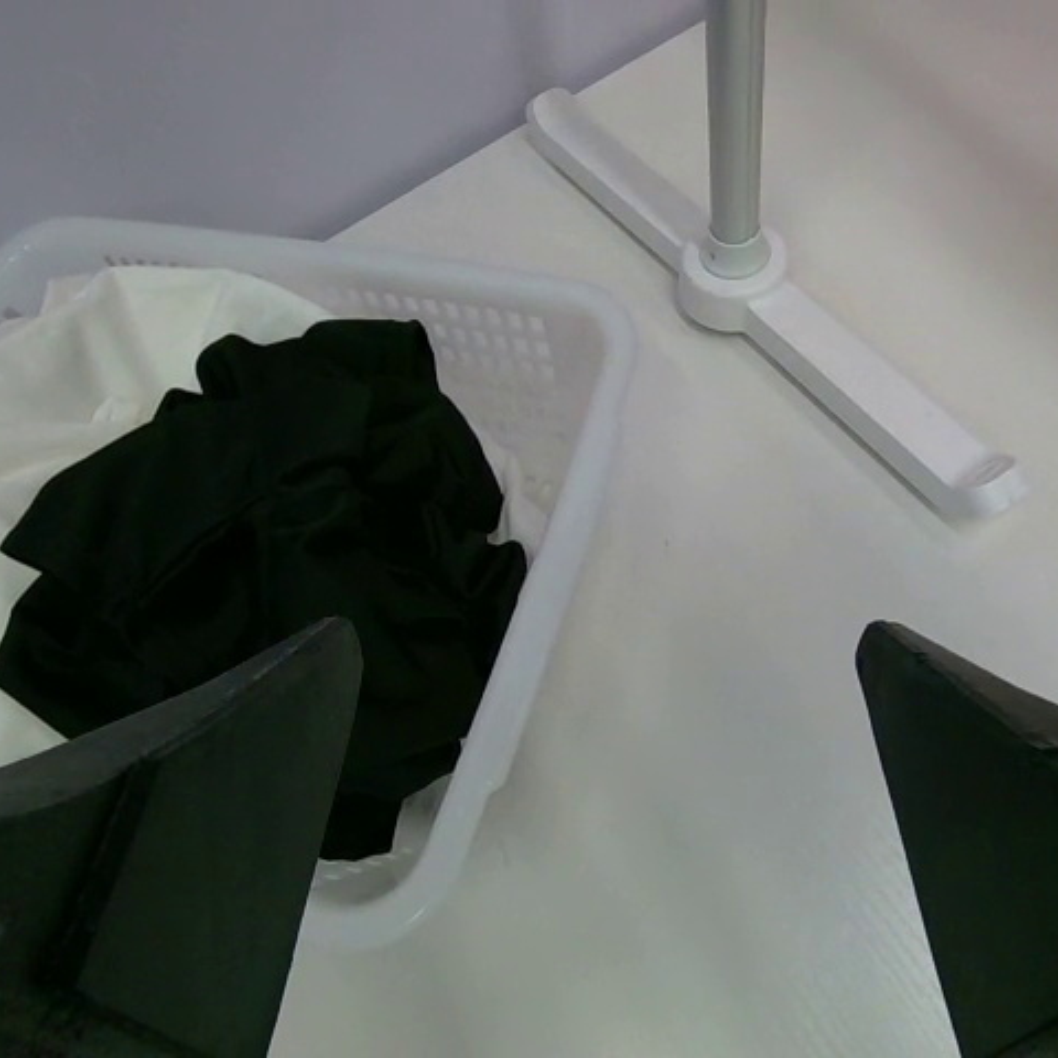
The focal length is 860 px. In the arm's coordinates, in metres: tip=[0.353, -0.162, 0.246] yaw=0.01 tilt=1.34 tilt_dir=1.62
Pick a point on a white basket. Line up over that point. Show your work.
White basket: at (532, 351)
Where the gripper would land: (720, 835)
Error right in the picture ≈ -0.069 m
Error up in the picture ≈ 0.196 m
Picture right, in the arm's axes = (cos(yaw), sin(yaw)) = (cos(0.01), sin(0.01)) = (1.000, 0.010)
Picture up, in the arm's axes = (-sin(yaw), cos(yaw)) = (-0.010, 1.000)
Move = error right · picture right + error up · picture up = -0.069 · (1.000, 0.010) + 0.196 · (-0.010, 1.000) = (-0.071, 0.195) m
New position = tip + move = (0.353, -0.162) + (-0.071, 0.195) = (0.282, 0.033) m
Distance to move = √((-0.071)² + 0.195²) = 0.208 m
Lined up before the move (within 0.02 m)? 0.208 ≥ 0.02, so no
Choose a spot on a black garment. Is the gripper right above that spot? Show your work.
Black garment: at (318, 486)
Where the gripper would land: (720, 835)
Error right in the picture ≈ -0.130 m
Error up in the picture ≈ 0.104 m
Picture right, in the arm's axes = (cos(yaw), sin(yaw)) = (cos(0.01), sin(0.01)) = (1.000, 0.010)
Picture up, in the arm's axes = (-sin(yaw), cos(yaw)) = (-0.010, 1.000)
Move = error right · picture right + error up · picture up = -0.130 · (1.000, 0.010) + 0.104 · (-0.010, 1.000) = (-0.131, 0.103) m
New position = tip + move = (0.353, -0.162) + (-0.131, 0.103) = (0.222, -0.059) m
Distance to move = √((-0.131)² + 0.103²) = 0.167 m
Lined up (within 0.02 m)? 0.167 ≥ 0.02, so no
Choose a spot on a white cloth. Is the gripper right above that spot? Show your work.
White cloth: at (38, 395)
Where the gripper would land: (720, 835)
Error right in the picture ≈ -0.268 m
Error up in the picture ≈ 0.162 m
Picture right, in the arm's axes = (cos(yaw), sin(yaw)) = (cos(0.01), sin(0.01)) = (1.000, 0.010)
Picture up, in the arm's axes = (-sin(yaw), cos(yaw)) = (-0.010, 1.000)
Move = error right · picture right + error up · picture up = -0.268 · (1.000, 0.010) + 0.162 · (-0.010, 1.000) = (-0.270, 0.159) m
New position = tip + move = (0.353, -0.162) + (-0.270, 0.159) = (0.083, -0.003) m
Distance to move = √((-0.270)² + 0.159²) = 0.313 m
Lined up (within 0.02 m)? 0.313 ≥ 0.02, so no
